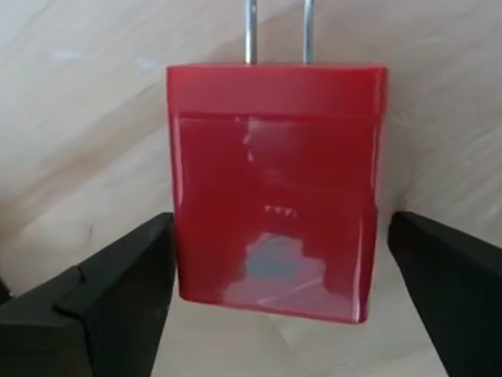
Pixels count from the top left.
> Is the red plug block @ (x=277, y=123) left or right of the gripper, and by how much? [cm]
0.4 centimetres left
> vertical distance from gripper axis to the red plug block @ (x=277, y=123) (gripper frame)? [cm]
3.2 centimetres up
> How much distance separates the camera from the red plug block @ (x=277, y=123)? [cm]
Around 8.6 centimetres
